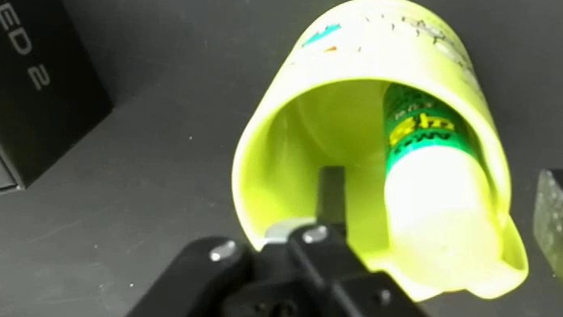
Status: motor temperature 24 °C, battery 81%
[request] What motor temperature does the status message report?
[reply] 24 °C
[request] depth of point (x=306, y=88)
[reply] 17.1 cm.
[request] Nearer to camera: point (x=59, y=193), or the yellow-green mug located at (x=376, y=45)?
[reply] The yellow-green mug located at (x=376, y=45).
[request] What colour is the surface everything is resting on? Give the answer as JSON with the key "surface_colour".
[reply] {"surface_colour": "dark grey or black"}
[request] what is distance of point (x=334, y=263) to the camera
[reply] 11.3 cm.
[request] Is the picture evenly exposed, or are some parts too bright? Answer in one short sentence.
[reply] Some parts are too bright, especially at the lower right, where detail is washed out.
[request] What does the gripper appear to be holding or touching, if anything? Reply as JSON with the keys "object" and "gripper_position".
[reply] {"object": "mug", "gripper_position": "at the rim, with one finger reaching inside"}
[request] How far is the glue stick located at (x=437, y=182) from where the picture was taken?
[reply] 17.1 cm.
